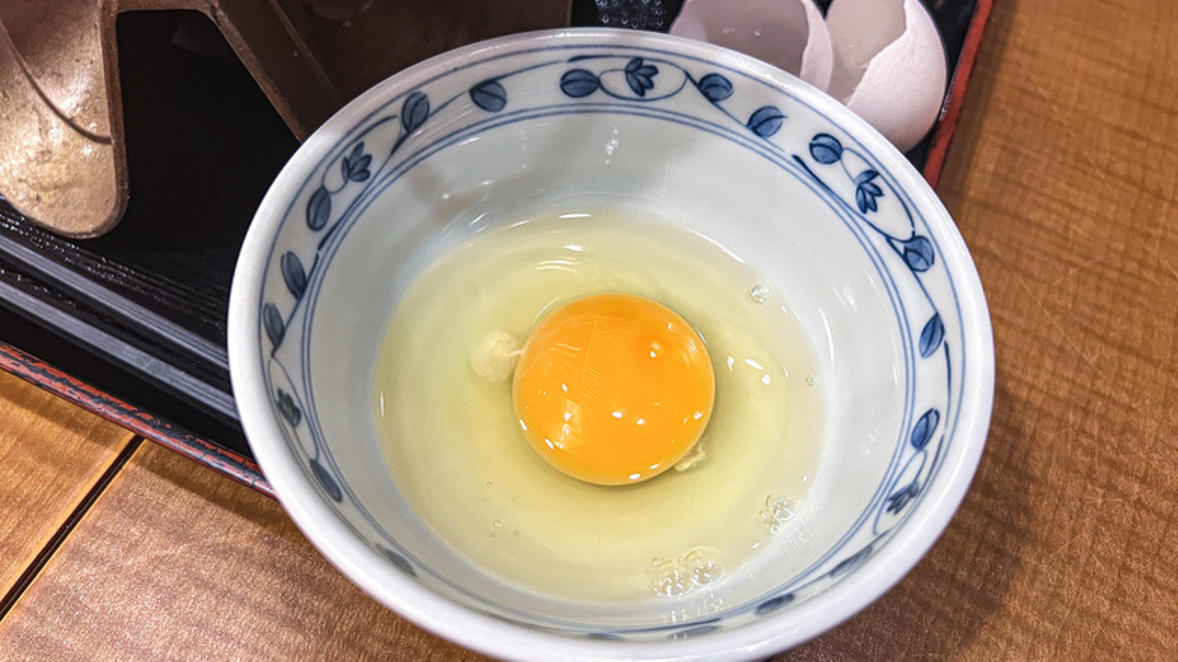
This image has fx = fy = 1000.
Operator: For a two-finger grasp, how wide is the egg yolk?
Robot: 3.8 centimeters
